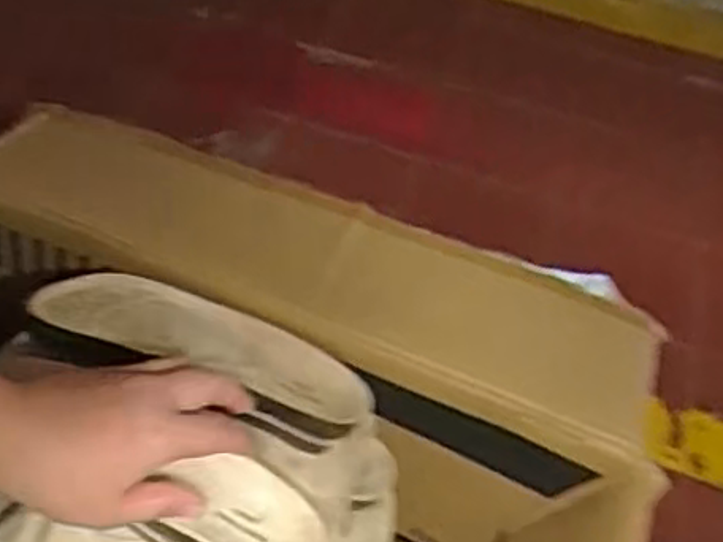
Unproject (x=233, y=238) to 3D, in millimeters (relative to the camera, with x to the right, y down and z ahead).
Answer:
(-120, -30, 917)

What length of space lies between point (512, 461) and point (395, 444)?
0.093 meters

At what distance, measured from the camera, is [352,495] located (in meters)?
0.765

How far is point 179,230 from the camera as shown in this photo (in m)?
0.928

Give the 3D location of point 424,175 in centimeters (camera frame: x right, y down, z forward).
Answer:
(8.8, -13.9, 148.9)

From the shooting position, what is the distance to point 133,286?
0.782 meters

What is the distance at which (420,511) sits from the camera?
86.7 cm

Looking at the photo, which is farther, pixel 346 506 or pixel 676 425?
pixel 676 425

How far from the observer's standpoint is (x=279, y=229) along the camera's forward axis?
902 millimetres

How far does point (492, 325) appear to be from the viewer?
2.852ft

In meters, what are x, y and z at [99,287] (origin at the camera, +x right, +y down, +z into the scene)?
(-0.213, 0.013, 0.776)

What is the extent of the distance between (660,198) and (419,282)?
749mm

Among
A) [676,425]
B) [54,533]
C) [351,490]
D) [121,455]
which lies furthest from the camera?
[676,425]

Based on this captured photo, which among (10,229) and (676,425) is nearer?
(10,229)

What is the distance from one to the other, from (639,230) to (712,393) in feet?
0.942

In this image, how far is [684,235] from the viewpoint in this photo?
147.0 centimetres

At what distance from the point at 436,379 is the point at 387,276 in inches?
5.70

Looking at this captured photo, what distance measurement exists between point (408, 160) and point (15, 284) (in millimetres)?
751

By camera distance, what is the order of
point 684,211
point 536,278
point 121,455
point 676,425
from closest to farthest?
point 121,455 → point 536,278 → point 676,425 → point 684,211

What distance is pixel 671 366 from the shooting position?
49.19 inches

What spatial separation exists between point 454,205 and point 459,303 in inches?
25.11

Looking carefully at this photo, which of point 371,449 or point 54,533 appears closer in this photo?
point 54,533

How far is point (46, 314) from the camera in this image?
729 mm
